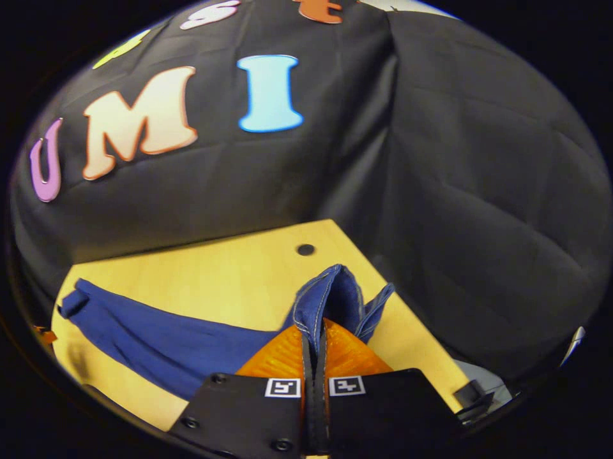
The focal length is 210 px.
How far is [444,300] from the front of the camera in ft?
1.572

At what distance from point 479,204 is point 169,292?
74.5 centimetres

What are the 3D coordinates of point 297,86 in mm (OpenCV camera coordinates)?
(-23, -339, 328)

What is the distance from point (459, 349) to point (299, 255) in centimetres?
62.4

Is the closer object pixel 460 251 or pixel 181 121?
pixel 181 121

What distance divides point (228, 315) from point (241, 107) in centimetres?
44.6

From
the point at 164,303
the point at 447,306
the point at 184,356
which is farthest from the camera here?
the point at 447,306

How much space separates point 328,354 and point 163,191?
460 mm

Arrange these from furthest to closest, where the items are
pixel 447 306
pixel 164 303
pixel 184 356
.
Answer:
pixel 447 306
pixel 164 303
pixel 184 356

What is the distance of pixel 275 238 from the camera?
21.15 inches

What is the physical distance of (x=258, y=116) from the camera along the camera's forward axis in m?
0.351

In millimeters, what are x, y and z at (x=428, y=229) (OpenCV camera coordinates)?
(347, -1, 510)

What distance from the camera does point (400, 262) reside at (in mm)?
615

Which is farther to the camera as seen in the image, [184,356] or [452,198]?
[452,198]

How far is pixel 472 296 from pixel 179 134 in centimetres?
81.6

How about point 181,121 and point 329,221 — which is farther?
point 329,221

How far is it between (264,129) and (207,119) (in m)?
0.124

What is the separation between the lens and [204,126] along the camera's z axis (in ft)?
1.038

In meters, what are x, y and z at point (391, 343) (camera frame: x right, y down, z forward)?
(0.138, 0.211, 0.266)

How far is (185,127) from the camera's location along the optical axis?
29.9 centimetres

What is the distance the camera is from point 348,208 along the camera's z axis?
2.012 ft

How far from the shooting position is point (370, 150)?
54.4cm

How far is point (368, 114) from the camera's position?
45.9cm
